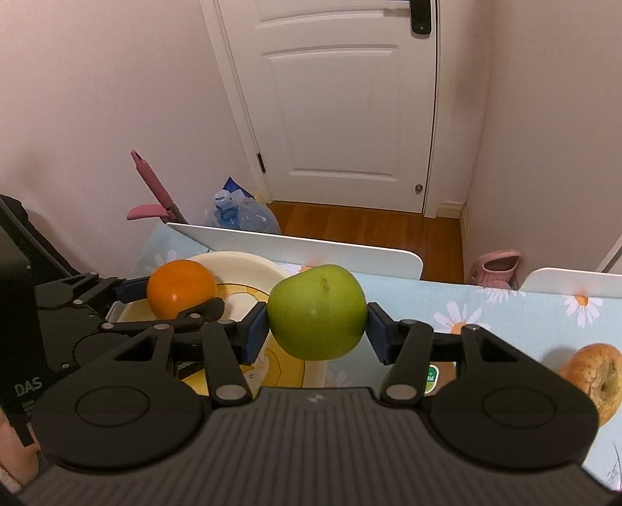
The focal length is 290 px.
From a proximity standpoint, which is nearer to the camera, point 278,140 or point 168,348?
point 168,348

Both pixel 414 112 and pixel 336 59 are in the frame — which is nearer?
pixel 336 59

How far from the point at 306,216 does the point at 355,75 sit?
0.718 m

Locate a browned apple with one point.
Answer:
(595,374)

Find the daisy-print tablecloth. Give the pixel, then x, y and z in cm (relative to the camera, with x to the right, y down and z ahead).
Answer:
[505, 311], at (16.9, 6.5, 20.9)

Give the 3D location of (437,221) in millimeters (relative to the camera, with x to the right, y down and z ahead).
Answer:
(579, -82, 1284)

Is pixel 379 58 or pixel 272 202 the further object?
pixel 272 202

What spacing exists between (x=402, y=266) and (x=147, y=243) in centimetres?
24.7

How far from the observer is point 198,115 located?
932 mm

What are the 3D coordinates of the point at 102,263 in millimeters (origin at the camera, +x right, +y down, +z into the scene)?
(-566, 66, 620)

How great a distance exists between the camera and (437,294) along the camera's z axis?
0.234m

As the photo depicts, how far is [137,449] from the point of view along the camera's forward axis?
0.110 ft

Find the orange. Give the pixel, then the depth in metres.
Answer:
(182, 288), 0.198 metres

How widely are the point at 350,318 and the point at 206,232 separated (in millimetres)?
206

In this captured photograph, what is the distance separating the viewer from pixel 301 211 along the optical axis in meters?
1.448

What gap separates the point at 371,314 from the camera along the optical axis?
121 mm

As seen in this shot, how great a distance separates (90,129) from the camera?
52.0 cm

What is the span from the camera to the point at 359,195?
1333 mm

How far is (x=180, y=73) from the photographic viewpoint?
78.4 cm

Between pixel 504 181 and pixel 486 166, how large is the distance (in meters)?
0.194

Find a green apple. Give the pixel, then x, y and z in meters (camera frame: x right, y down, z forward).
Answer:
(317, 311), at (0.001, 0.029, 0.114)
